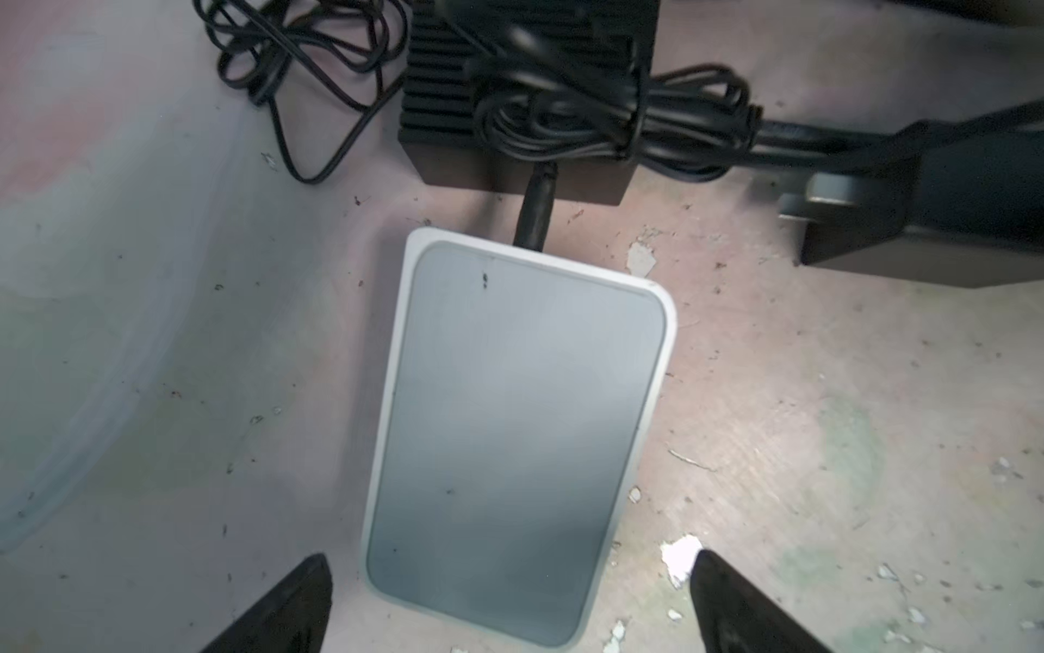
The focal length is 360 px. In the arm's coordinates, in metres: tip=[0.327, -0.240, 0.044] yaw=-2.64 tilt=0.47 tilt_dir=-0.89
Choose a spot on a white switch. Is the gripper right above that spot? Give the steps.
White switch: pixel (520, 430)
Spot straight below the gripper: (507, 550)
Offset right in the picture ≈ 0.004 m
Offset up in the picture ≈ 0.033 m
Picture right, in the arm's axes = (cos(yaw), sin(yaw)) = (cos(-2.64), sin(-2.64)) = (-0.877, -0.481)
Picture up, in the arm's axes = (-sin(yaw), cos(yaw)) = (0.481, -0.877)
Move = offset right × picture right + offset up × picture up = 0.004 × (-0.877, -0.481) + 0.033 × (0.481, -0.877) = (0.012, -0.031) m
Goal = tip + move = (0.327, -0.240) + (0.012, -0.031) = (0.339, -0.271) m
Length of the move = √(0.012² + (-0.031)²) = 0.033 m
Lined up (within 0.02 m)? 0.033 ≥ 0.02, so no
